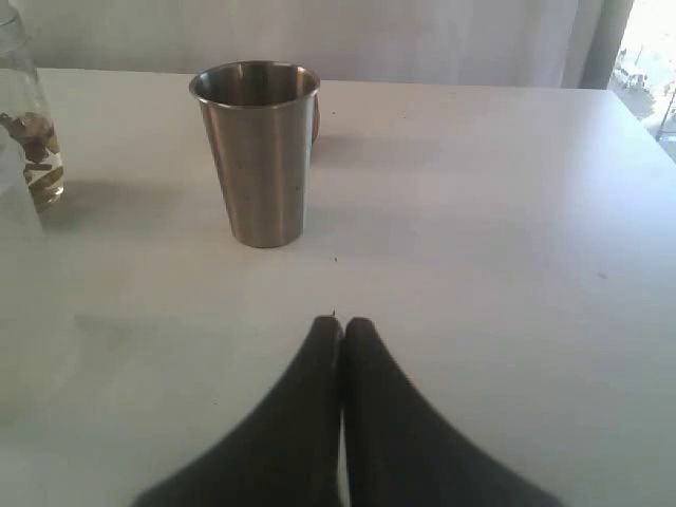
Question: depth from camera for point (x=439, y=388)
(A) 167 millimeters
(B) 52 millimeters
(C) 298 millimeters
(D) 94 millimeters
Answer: (C) 298 millimeters

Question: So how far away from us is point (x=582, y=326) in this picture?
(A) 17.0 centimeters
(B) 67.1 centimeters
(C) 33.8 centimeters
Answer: (C) 33.8 centimeters

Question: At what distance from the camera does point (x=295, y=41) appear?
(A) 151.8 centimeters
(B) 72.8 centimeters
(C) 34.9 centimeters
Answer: (B) 72.8 centimeters

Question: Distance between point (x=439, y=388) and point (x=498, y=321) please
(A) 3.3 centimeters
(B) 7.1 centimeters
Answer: (B) 7.1 centimeters

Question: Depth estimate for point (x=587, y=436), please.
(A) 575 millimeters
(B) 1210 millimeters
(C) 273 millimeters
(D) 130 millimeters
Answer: (C) 273 millimeters

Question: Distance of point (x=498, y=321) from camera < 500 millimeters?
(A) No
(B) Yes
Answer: (B) Yes

